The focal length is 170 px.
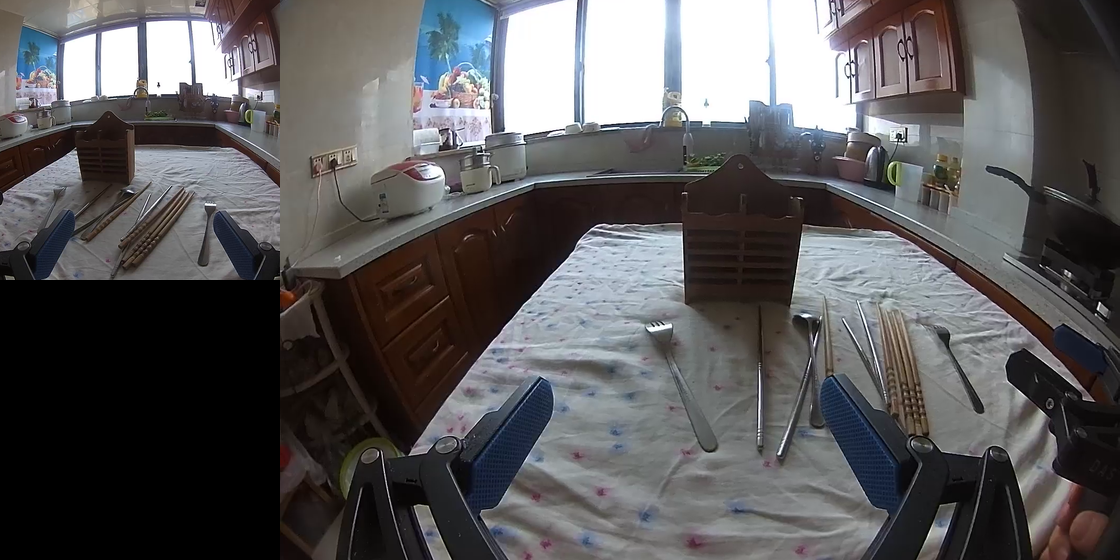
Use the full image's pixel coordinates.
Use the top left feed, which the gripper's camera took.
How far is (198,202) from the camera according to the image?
12.42 inches

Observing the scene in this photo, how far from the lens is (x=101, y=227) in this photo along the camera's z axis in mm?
247

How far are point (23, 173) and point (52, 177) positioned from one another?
0.830 metres

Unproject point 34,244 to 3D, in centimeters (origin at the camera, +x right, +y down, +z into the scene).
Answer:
(-5.2, 4.8, 5.6)

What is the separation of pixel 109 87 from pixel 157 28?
1108 millimetres

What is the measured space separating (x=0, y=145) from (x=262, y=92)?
231.3 centimetres

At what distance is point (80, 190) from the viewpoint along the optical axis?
1.240ft

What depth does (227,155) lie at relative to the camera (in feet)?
1.999

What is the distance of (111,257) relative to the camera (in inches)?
7.29

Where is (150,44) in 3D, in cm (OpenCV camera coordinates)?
(13.3, -134.9, 204.0)

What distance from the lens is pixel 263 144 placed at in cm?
61.8

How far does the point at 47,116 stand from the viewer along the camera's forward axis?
1.541 meters

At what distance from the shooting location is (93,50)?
2.205 m

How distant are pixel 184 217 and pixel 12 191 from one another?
17.80 inches

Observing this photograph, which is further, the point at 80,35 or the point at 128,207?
the point at 80,35

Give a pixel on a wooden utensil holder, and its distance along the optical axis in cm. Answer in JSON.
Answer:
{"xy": [106, 154], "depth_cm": 40.9}

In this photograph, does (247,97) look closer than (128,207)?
No

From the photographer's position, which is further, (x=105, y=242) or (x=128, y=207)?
(x=128, y=207)
